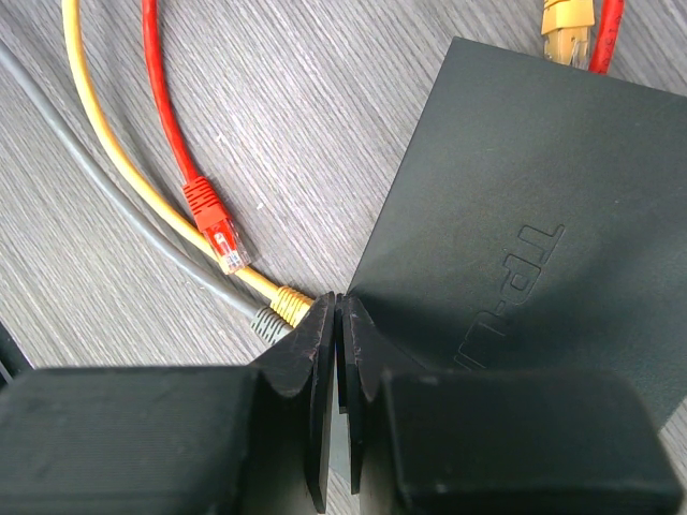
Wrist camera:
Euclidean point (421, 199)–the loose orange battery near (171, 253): Not in the image.
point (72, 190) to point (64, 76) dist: 2.1in.
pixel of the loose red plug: (220, 236)
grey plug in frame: Y.
